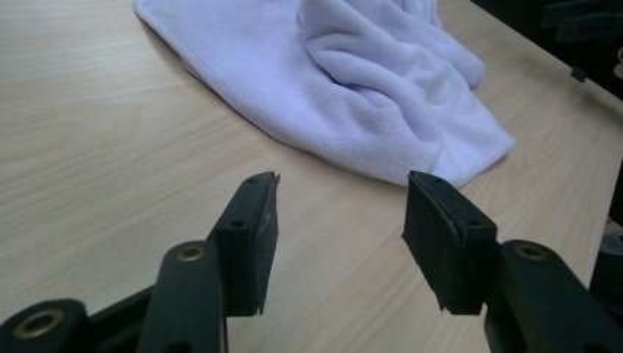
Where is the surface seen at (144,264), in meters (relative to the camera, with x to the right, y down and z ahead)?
(-0.072, 0.037, 0.136)

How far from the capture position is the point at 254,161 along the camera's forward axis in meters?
0.188

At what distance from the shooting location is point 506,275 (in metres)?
0.063

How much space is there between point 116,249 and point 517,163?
0.975 feet

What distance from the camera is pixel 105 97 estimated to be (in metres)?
0.182

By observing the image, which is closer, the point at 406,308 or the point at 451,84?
the point at 406,308

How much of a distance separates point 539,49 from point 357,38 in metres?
0.436

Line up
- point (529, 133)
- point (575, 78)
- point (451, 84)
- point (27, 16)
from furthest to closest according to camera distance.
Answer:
point (575, 78), point (529, 133), point (451, 84), point (27, 16)

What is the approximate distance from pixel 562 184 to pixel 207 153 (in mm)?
292

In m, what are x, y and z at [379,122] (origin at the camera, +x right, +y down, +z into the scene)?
(0.041, -0.032, 0.192)

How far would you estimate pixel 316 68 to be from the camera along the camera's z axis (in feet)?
0.759

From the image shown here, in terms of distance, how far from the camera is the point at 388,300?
161mm

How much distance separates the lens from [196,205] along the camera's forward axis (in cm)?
16.0

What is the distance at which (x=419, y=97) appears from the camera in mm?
211

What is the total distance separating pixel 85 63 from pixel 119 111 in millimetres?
44

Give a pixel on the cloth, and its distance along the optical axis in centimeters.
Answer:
(353,81), 21.5 centimeters

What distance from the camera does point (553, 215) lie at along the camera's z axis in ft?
0.799

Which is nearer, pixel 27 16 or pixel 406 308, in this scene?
pixel 406 308
